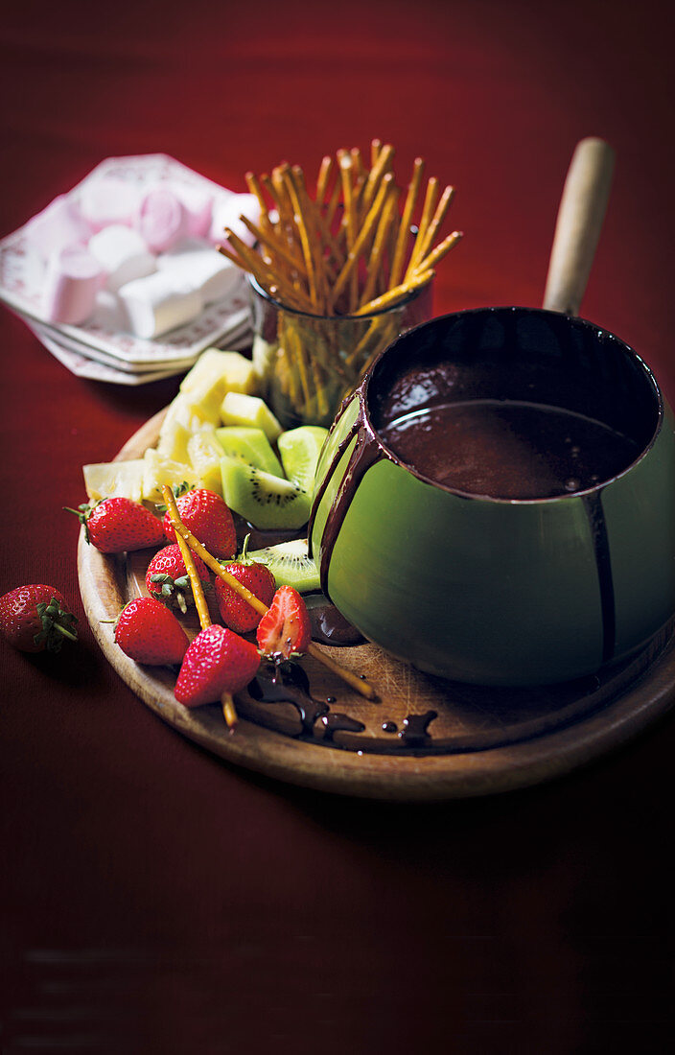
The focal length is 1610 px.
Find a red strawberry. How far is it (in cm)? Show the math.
Position in the image: (119, 525)
Opposite edges: (67, 510), (164, 533)
Apparent size = √((164 − 67)² + (533 − 510)²) = 100 px
Physical size ≈ 4.3 cm
Distance = focal length × physical size ÷ apparent size = 1610 × 4.3 ÷ 100 = 69.2 cm
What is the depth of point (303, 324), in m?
0.76
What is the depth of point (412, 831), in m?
0.62
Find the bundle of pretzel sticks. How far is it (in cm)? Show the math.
Position in the image: (337, 270)
Opposite edges: (284, 418), (387, 144)
Apparent size = √((387 − 284)² + (418 − 144)²) = 293 px
Physical size ≈ 14.1 cm
Distance = focal length × physical size ÷ apparent size = 1610 × 14.1 ÷ 293 = 77.5 cm
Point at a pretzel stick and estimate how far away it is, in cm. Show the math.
Position in the image: (197, 595)
Opposite edges: (166, 485), (233, 728)
Apparent size = √((233 − 166)² + (728 − 485)²) = 252 px
Physical size ≈ 10.4 cm
Distance = focal length × physical size ÷ apparent size = 1610 × 10.4 ÷ 252 = 66.4 cm
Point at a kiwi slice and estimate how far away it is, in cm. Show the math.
Position in the image: (263, 496)
Opposite edges: (221, 473), (307, 519)
Apparent size = √((307 − 221)² + (519 − 473)²) = 98 px
Physical size ≈ 4.4 cm
Distance = focal length × physical size ÷ apparent size = 1610 × 4.4 ÷ 98 = 72.3 cm
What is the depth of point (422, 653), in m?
0.62
